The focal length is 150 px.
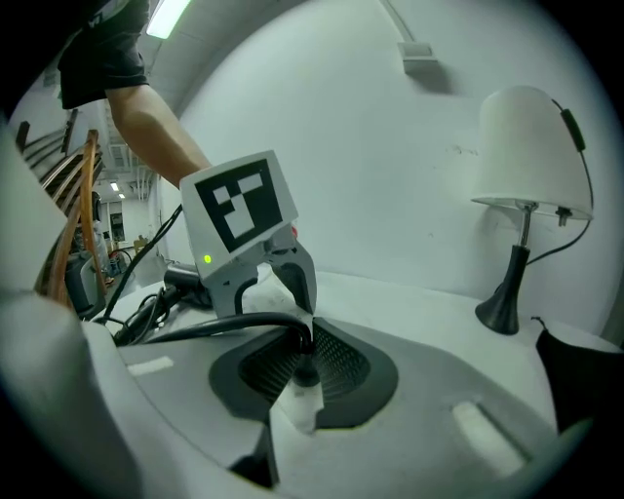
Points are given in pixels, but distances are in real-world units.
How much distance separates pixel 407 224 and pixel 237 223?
0.328m

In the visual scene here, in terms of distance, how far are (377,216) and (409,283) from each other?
0.572ft

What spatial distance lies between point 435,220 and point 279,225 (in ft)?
1.058

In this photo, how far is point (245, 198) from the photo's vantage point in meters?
0.091

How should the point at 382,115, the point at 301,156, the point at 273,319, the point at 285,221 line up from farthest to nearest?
the point at 301,156, the point at 382,115, the point at 285,221, the point at 273,319

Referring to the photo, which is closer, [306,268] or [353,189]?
[306,268]

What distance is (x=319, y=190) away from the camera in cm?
38.4

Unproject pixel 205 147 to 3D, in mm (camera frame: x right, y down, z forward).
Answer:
(-661, -615, 707)

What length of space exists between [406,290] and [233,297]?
33.1cm

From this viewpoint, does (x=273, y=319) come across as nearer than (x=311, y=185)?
Yes

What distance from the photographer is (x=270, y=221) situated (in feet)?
0.360

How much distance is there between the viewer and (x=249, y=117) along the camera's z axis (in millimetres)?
473

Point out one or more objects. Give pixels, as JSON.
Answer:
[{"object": "lamp", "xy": [531, 146]}]

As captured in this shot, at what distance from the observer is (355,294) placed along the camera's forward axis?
28.9cm

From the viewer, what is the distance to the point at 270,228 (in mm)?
112

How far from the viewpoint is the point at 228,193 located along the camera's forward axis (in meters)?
0.082

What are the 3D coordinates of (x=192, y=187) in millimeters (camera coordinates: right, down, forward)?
(-67, -33, 68)

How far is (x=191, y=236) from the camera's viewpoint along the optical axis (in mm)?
75
